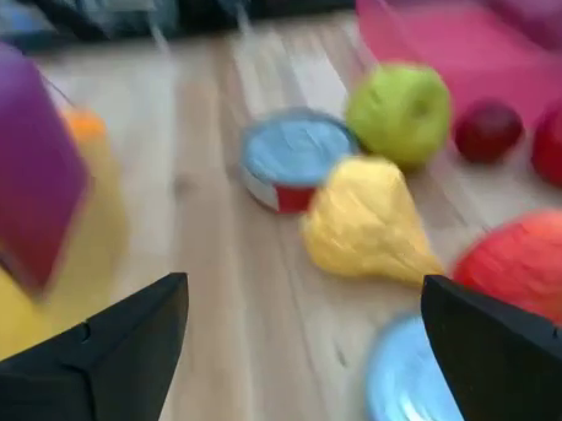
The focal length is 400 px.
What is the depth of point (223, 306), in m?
0.246
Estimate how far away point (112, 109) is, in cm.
41.2
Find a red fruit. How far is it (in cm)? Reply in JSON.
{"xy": [490, 128], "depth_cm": 28.6}
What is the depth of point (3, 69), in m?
0.181
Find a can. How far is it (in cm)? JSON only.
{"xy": [298, 141], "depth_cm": 29.8}
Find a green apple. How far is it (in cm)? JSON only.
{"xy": [399, 111], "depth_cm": 26.6}
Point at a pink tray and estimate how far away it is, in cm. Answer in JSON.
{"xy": [481, 42], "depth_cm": 45.0}
